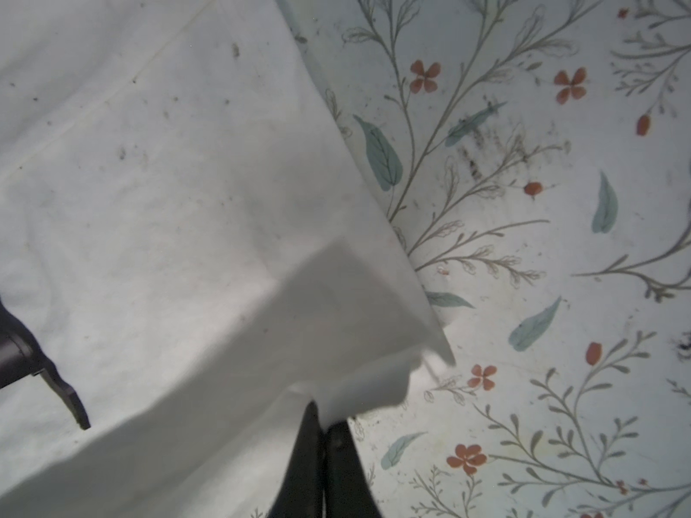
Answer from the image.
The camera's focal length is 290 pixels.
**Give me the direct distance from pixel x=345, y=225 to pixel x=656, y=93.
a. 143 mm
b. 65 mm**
a.

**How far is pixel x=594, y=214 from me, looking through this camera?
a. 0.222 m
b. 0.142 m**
b.

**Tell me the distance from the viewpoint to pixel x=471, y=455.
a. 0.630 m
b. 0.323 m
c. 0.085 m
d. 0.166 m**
d.

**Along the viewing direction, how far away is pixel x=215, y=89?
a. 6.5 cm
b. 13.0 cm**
b.

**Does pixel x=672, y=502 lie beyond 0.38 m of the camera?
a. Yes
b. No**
b.

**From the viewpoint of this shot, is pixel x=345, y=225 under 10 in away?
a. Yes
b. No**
a.

